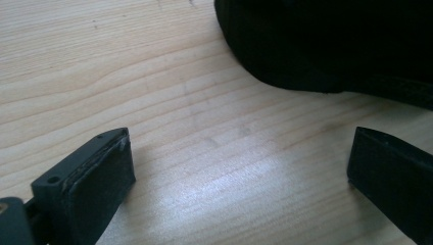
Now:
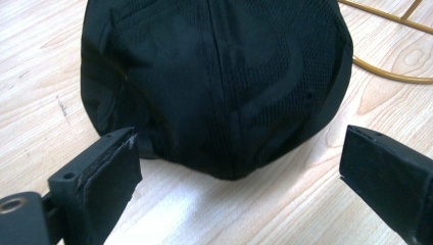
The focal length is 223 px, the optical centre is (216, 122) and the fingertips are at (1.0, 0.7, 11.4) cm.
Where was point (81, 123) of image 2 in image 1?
[176, 11]
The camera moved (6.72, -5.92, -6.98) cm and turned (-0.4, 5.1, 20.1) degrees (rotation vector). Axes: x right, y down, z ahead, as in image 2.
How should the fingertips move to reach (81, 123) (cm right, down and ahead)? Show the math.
In image 1: (176, 11)
Lens distortion: small
Without the rotation = (176, 11) rotated by (0.4, -5.1, -20.1) degrees = (118, 31)
Disparity in y = 31 - 123 = -92 px
Pixels from centre = 31 - 122 = -91 px
Depth = (focal length × move down - pixels from centre × move ahead) / disparity = (223 × (-5.92) - (-91) × (-6.98)) / (-92) = (-1320.16 - 635.18) / (-92) = -1955.34 / (-92) = 21.3 cm
Right of the camera ≈ -13.1 cm
Down from the camera ≈ 0.0 cm
Offset = (right, down, depth) - fingertips = (-13.1, 0.0, 21.3) - (1.0, 0.7, 11.4) = (-14.1, -0.7, 9.9) cm
Between the fingers? no
